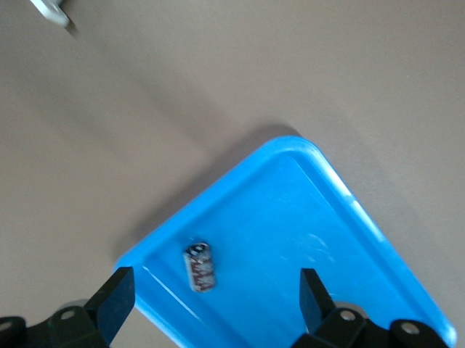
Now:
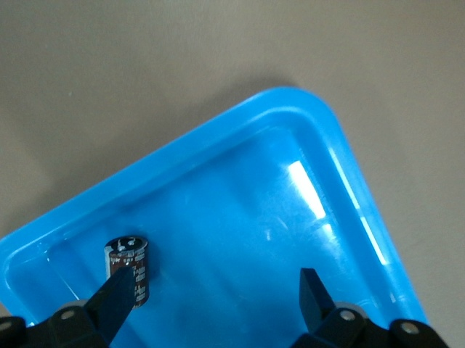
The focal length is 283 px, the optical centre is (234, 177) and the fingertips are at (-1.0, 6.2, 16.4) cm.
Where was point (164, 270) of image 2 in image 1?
[224, 263]
